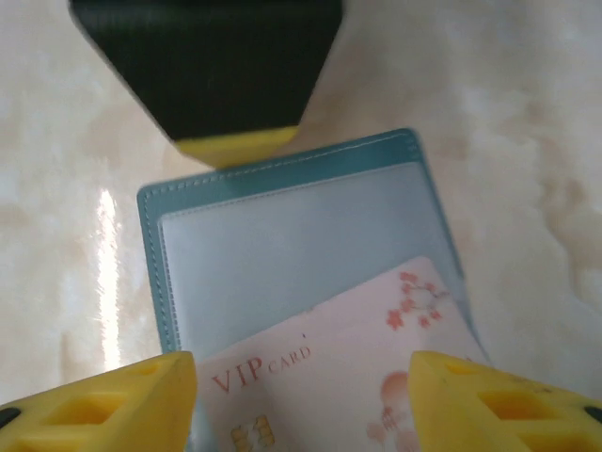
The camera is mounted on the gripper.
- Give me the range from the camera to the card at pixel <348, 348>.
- About 12.6 centimeters from the camera.
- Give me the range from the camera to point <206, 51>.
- About 7.6 centimeters from the camera.
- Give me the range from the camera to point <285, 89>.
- About 8.9 centimeters from the camera.
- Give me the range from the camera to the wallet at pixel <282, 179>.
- About 14.0 centimeters from the camera.
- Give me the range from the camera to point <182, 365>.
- About 8.4 centimeters from the camera.
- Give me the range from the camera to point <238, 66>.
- About 8.0 centimeters from the camera.
